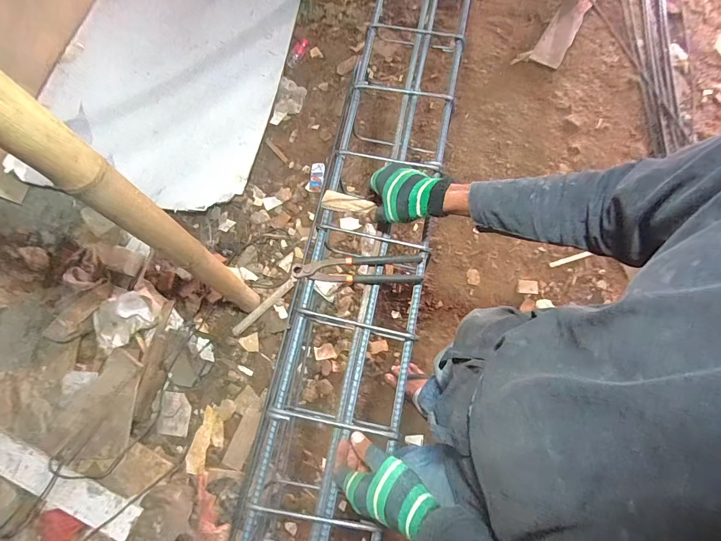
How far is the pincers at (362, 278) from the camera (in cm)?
61.9
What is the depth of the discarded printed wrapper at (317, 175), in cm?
153.5
